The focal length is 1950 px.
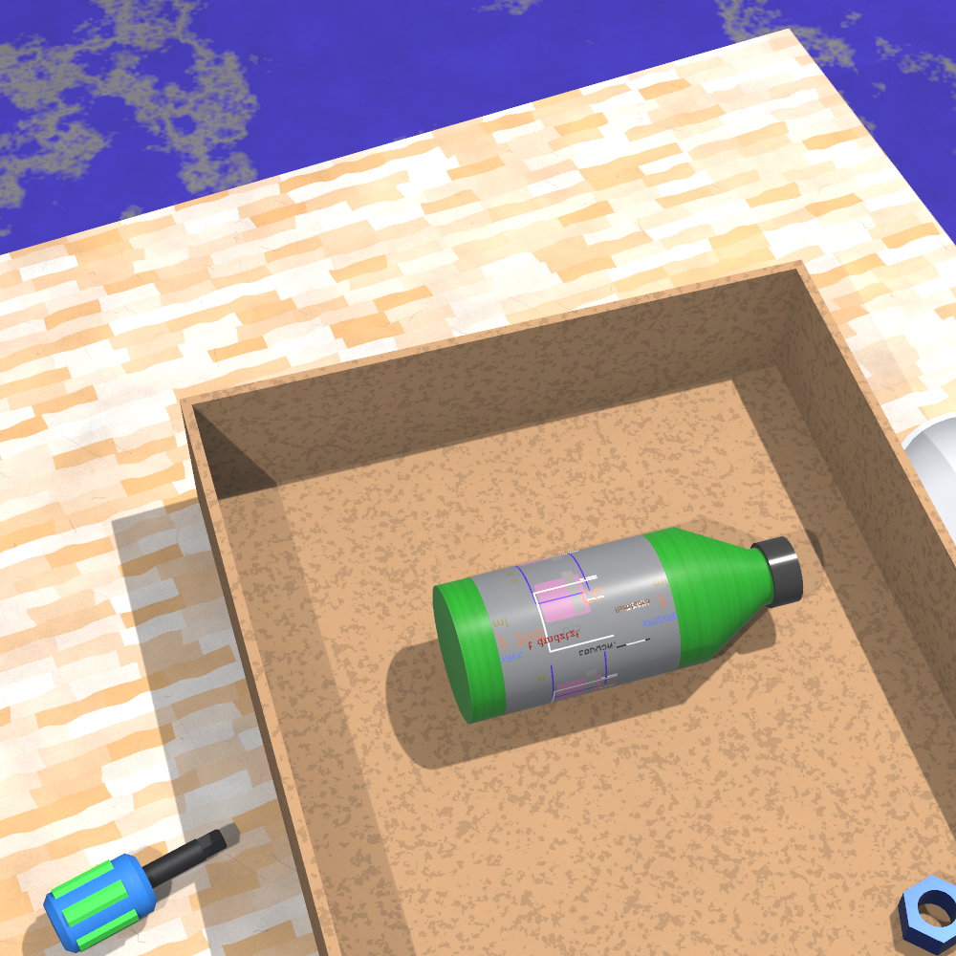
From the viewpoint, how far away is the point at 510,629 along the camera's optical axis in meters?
0.816

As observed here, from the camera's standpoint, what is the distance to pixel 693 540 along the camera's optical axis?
845 millimetres

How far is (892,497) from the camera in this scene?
0.871 metres

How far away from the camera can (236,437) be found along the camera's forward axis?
2.945 feet

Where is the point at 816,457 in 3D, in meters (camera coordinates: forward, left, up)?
(0.945, -0.164, 0.010)

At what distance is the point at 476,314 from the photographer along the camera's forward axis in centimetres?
100.2

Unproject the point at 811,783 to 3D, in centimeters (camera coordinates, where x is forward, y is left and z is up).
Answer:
(84.1, -14.4, -13.2)

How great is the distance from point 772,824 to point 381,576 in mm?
211

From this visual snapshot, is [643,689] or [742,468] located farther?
[742,468]

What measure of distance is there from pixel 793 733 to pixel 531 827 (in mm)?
125

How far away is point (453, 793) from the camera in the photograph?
837mm

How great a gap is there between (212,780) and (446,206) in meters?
0.357

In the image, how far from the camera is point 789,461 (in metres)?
0.943

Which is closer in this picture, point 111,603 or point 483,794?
point 483,794

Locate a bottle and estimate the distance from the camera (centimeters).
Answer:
(602, 617), 82.2 centimeters

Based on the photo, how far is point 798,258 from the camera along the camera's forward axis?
102.6cm

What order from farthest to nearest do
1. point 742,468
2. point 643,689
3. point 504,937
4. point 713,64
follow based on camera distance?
point 713,64, point 742,468, point 643,689, point 504,937

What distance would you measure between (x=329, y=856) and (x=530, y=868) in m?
0.085
